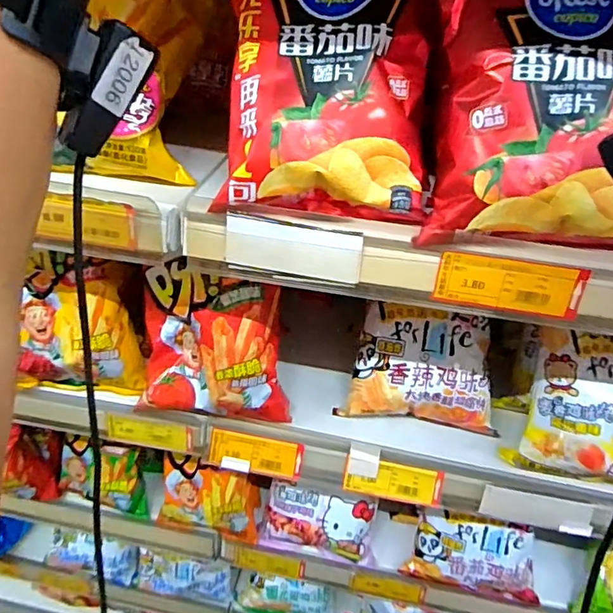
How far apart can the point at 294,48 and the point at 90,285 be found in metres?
0.30

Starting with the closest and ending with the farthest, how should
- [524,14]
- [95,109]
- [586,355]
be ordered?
[95,109]
[524,14]
[586,355]

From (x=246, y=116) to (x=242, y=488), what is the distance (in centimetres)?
47.3

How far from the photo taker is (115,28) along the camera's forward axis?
24.8 centimetres

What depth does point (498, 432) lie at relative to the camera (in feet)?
1.76

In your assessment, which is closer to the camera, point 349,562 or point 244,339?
point 244,339

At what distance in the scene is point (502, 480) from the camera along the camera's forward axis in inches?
19.17

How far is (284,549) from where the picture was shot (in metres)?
0.66

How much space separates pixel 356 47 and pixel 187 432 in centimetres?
40.5

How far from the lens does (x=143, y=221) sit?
1.231 ft

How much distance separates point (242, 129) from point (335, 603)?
0.79 meters

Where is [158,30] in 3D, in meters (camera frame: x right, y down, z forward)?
(-0.120, -0.224, 0.399)

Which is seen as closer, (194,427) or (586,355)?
(586,355)

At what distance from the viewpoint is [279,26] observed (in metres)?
0.34

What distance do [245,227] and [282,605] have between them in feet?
2.25

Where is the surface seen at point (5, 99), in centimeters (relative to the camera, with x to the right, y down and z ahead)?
(-13.3, -9.2, 21.8)

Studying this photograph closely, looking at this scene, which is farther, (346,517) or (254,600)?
(254,600)

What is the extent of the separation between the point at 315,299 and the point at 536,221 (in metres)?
0.46

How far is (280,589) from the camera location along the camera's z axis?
793mm

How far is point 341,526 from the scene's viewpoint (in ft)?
2.05

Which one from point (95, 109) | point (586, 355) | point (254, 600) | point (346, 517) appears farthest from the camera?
point (254, 600)

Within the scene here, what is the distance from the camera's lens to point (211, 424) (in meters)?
0.52

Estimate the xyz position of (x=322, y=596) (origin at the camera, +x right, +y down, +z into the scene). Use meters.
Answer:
(0.025, 0.467, 0.792)
